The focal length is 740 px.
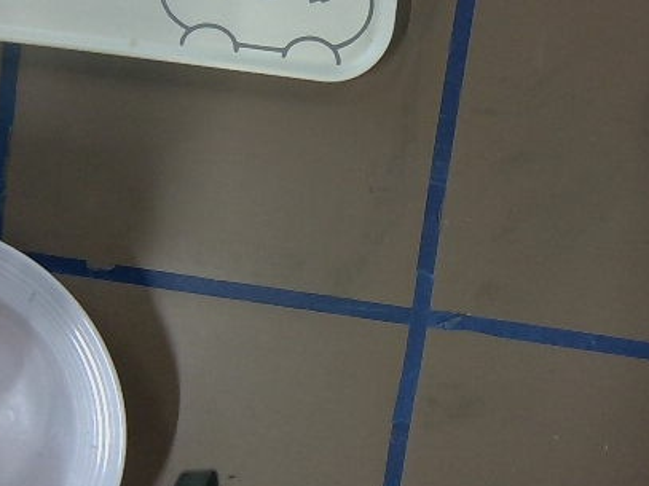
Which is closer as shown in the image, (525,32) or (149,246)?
(525,32)

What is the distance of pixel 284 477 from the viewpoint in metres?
0.439

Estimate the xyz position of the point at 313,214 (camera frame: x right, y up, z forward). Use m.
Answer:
(-0.006, 0.016, 0.416)

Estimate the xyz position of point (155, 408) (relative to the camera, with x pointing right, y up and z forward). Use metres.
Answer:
(-0.097, -0.095, 0.441)

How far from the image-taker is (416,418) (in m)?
0.427

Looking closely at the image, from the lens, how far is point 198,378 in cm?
43.6

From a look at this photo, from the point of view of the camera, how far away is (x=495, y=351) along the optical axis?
16.41 inches

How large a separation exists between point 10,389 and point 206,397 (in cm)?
11.0

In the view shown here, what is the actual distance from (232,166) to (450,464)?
0.696ft

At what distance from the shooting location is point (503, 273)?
41.0 cm

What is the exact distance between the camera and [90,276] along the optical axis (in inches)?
17.07

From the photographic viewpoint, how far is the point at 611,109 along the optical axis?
1.284 feet

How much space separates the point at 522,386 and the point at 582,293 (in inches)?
2.50

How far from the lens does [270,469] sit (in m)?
0.439

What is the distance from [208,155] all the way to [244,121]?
2.8 cm

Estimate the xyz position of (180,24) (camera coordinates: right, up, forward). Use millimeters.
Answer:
(-78, 119, 406)

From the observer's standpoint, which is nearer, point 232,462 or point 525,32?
point 525,32

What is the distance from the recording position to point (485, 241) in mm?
409

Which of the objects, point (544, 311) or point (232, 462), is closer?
point (544, 311)

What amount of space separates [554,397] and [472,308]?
0.231ft
